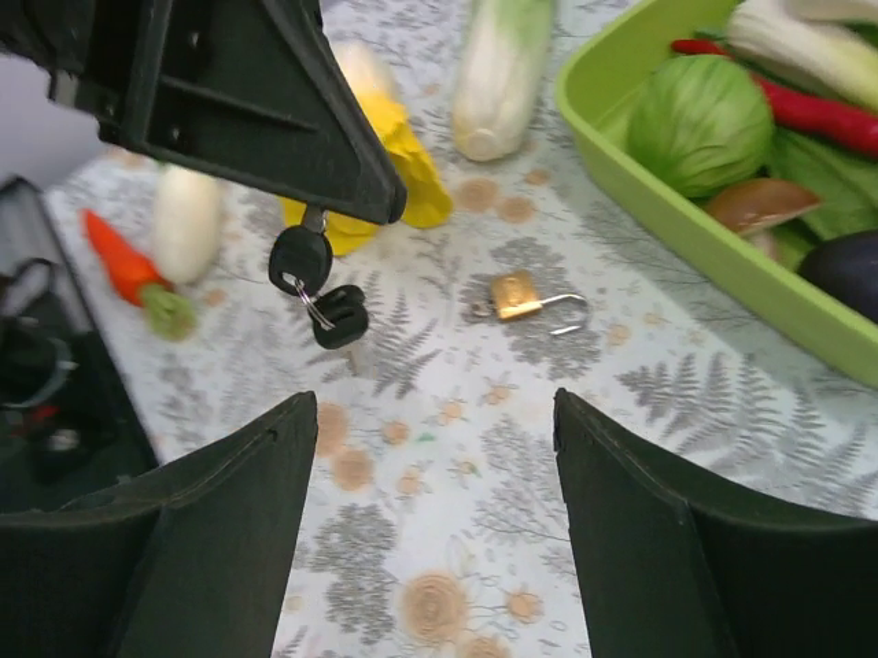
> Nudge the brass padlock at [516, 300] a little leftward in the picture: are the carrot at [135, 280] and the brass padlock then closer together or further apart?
closer together
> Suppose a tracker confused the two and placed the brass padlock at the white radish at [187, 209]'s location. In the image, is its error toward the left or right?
left
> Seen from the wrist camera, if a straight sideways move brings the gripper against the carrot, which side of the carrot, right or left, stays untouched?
left
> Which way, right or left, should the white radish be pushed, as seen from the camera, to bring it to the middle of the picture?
right
